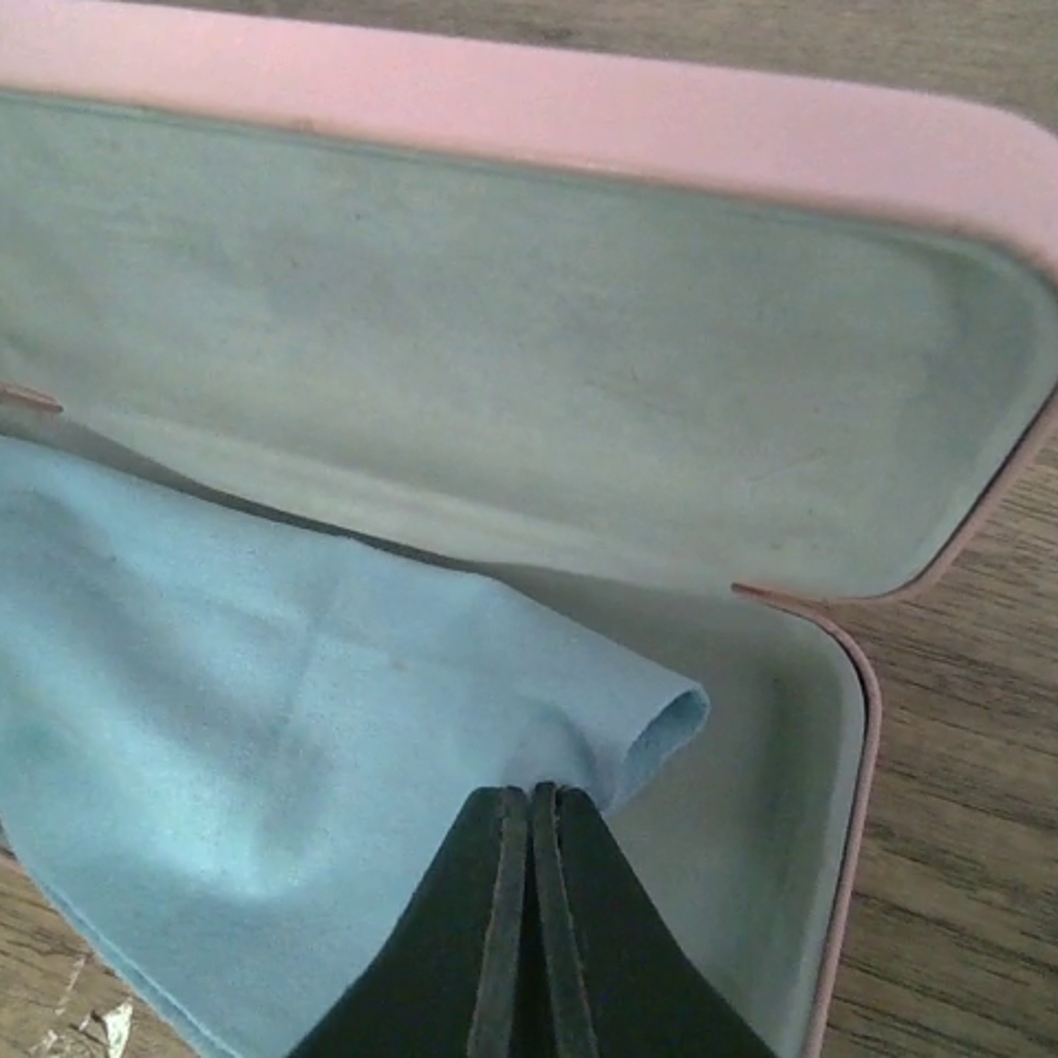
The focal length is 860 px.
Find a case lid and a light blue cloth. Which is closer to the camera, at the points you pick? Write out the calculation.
Case lid: pixel (697, 329), depth ≈ 8.9 cm
Light blue cloth: pixel (225, 717), depth ≈ 12.0 cm
Comparison: 8.9 < 12.0
Closer: case lid
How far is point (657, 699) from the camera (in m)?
0.10
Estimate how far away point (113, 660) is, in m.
0.12
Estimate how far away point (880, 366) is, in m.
0.08
